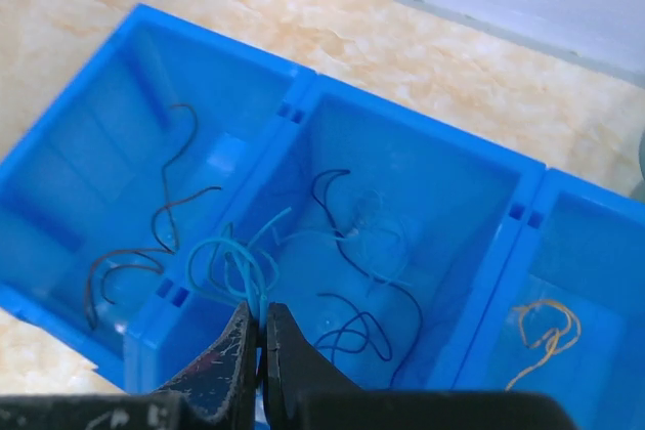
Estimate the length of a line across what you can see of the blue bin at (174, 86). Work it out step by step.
True size: about 23.7 cm
Edges: (38, 325), (199, 28)
Size in the image = sqrt((199 - 38)^2 + (325 - 28)^2) = 338 px
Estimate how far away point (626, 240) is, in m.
0.256
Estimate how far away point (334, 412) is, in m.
0.033
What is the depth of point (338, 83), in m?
0.287
